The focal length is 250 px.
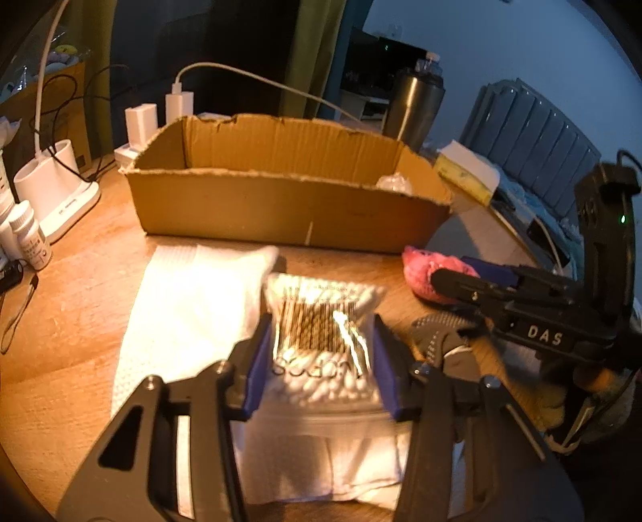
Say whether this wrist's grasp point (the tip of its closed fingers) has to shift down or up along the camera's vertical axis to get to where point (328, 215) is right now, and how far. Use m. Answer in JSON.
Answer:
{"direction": "up", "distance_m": 0.066}

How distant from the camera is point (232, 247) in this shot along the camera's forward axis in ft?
0.616

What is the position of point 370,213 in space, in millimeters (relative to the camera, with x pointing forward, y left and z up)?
(173, -37, 34)

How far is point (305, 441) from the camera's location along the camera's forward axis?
10.0cm

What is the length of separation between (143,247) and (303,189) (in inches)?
5.56

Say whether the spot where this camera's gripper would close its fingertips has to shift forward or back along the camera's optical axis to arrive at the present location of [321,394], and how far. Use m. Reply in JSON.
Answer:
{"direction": "back", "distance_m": 0.036}

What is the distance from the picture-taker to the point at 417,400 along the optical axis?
0.065 m

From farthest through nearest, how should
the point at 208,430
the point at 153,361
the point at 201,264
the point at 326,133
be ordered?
the point at 326,133, the point at 201,264, the point at 153,361, the point at 208,430

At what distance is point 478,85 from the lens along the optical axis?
1.249 meters

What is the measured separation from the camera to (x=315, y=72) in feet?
2.419

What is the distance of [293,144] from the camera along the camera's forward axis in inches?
9.65

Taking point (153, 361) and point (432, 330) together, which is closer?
point (153, 361)

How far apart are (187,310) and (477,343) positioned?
22.4 cm

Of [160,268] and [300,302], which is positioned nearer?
[300,302]

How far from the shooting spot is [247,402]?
2.60 inches

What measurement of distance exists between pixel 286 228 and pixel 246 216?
1.25 inches

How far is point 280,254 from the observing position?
19.3 centimetres

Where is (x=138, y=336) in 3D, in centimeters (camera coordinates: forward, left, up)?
(11.9, 11.5, -4.8)

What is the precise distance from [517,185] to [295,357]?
6.940 feet

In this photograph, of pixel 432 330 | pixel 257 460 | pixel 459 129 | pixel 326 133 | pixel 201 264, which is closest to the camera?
pixel 257 460

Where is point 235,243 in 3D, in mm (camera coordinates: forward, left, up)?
(191, 68, 14)

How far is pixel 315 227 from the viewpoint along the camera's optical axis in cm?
18.3

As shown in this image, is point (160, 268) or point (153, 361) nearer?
point (153, 361)

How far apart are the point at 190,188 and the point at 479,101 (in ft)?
7.102

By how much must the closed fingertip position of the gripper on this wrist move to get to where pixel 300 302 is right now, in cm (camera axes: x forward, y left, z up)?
(-1.0, 0.9, 1.3)

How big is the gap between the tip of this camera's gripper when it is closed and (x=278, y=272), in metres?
0.064

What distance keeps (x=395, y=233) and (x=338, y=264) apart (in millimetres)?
53
